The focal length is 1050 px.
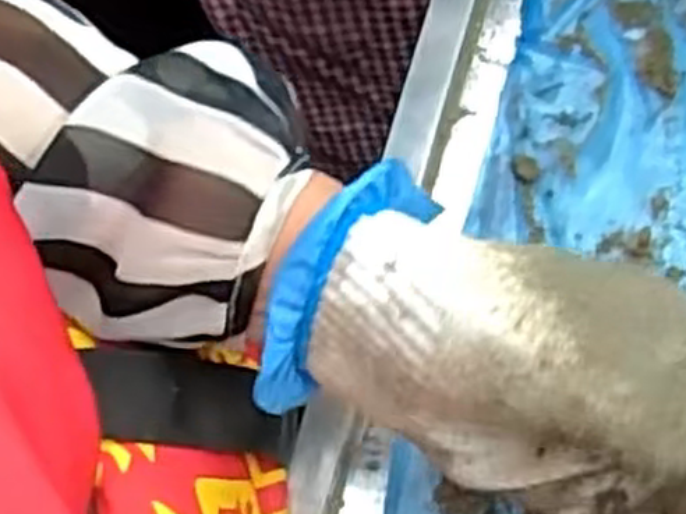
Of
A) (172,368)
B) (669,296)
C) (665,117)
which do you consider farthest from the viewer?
(665,117)

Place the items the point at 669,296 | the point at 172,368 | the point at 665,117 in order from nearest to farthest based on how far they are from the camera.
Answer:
the point at 669,296
the point at 172,368
the point at 665,117

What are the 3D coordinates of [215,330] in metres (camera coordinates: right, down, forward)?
(-0.037, 0.022, 0.315)

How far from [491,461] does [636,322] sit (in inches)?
2.49

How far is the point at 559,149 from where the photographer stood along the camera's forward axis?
18.39 inches

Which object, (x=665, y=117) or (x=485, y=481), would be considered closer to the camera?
(x=485, y=481)

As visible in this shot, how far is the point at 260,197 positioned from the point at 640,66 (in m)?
0.254

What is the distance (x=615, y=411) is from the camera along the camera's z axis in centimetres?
25.3

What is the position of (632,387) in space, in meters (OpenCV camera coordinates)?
(0.072, 0.033, 0.254)

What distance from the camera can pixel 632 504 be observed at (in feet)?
0.965

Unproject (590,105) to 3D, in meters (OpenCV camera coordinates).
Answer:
(0.112, -0.069, 0.473)

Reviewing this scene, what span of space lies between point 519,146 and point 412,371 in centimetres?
21.8

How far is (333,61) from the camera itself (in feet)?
2.256

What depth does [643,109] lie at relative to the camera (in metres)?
0.472

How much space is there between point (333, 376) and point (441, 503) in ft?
0.473

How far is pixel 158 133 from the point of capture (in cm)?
30.2

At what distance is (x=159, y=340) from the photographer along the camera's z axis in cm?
32.5

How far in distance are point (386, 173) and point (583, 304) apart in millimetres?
71

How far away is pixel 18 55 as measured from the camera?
31.4cm

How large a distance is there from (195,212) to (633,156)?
242 mm

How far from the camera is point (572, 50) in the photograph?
48.3 centimetres

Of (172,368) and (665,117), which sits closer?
(172,368)
